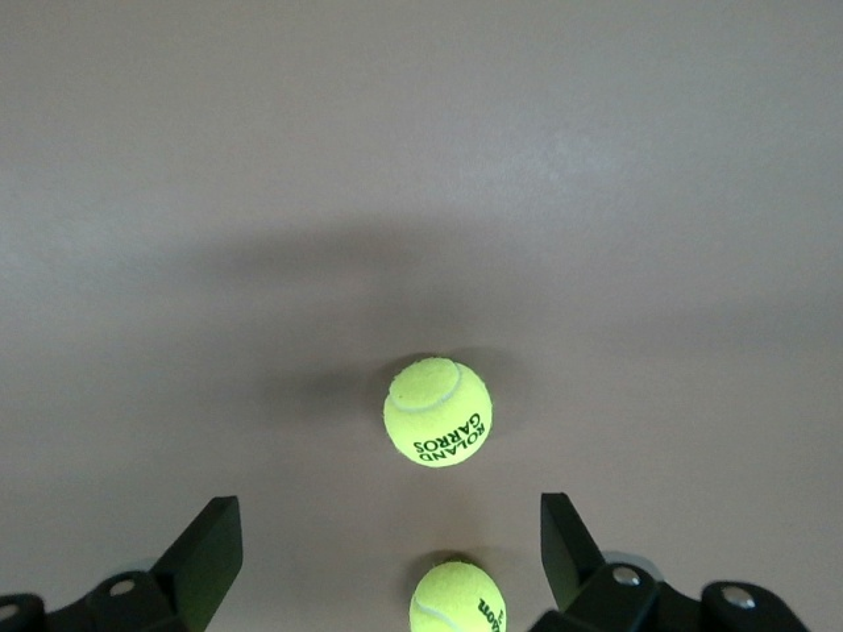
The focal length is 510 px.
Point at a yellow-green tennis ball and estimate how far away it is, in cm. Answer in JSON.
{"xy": [457, 598], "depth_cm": 33.9}
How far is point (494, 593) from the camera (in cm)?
35.1
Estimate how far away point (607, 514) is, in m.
0.366
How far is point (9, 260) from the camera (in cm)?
34.2
